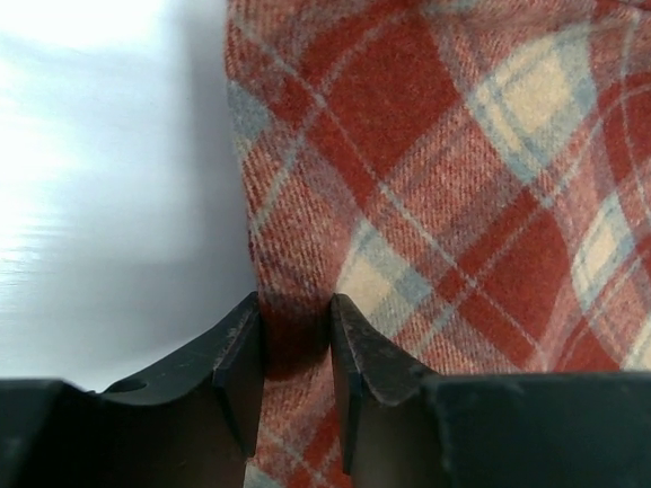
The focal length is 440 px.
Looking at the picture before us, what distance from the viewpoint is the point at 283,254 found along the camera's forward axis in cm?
12.6

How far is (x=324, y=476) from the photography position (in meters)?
0.158

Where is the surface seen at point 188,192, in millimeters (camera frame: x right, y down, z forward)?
(-39, -15, 127)

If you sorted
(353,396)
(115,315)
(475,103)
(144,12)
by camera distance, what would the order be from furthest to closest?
(475,103) > (115,315) > (144,12) > (353,396)

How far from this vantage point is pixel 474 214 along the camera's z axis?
161 millimetres

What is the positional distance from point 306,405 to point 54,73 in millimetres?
120

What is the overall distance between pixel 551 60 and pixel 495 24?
0.032 m

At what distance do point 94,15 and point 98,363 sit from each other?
0.096 metres

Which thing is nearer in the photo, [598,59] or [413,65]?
[413,65]

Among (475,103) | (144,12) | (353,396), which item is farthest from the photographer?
(475,103)

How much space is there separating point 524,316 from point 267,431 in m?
0.111

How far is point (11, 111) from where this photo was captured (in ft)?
0.340

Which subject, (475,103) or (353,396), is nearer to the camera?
(353,396)

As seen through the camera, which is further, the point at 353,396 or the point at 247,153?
the point at 247,153

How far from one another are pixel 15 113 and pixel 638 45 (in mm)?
213

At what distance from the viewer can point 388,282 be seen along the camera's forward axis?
0.153m

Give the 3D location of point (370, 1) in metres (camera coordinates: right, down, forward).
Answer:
(0.013, -0.068, 0.125)

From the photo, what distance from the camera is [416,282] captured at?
0.158m

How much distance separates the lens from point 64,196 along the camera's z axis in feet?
0.373

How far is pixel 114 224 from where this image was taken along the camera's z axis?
0.121m

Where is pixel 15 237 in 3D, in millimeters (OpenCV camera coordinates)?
(-81, -2, 112)

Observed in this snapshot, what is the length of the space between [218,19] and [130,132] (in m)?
0.038

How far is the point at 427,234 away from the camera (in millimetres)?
155
